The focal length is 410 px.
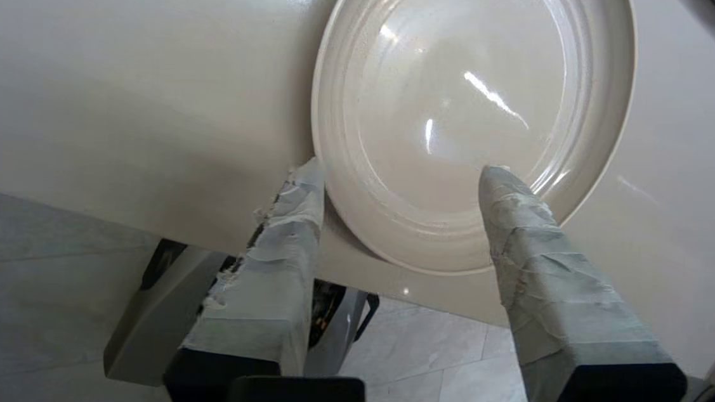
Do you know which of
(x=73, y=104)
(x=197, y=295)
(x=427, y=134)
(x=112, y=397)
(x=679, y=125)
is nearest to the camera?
(x=73, y=104)

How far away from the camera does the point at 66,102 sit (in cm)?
17.4

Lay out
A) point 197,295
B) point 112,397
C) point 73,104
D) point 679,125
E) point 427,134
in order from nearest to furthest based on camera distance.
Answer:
point 73,104 → point 427,134 → point 679,125 → point 197,295 → point 112,397

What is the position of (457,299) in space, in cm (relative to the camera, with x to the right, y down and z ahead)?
(7.1, 7.0, 29.2)

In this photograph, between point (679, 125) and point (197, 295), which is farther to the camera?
point (197, 295)

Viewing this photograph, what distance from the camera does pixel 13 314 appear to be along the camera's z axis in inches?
42.45

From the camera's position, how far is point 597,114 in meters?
0.254

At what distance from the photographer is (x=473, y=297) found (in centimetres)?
29.7

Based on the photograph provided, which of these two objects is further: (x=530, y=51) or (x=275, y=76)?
(x=530, y=51)

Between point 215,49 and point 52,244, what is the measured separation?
3.666 feet

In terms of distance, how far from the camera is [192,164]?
0.200m

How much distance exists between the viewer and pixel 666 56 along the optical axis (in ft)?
0.927

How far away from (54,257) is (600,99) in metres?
1.237

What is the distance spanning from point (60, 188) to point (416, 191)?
0.178m

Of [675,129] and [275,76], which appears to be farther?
[675,129]

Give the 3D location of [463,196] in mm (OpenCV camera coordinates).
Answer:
(67, -3, 260)

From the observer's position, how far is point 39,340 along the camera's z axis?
3.700 feet

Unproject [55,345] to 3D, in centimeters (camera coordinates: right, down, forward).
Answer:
(-83.1, 39.8, 114.6)

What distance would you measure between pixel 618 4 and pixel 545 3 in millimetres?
39

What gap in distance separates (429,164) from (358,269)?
7.7cm

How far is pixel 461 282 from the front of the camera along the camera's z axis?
0.287 m

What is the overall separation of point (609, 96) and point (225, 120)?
22.5 centimetres

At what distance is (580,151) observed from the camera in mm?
261
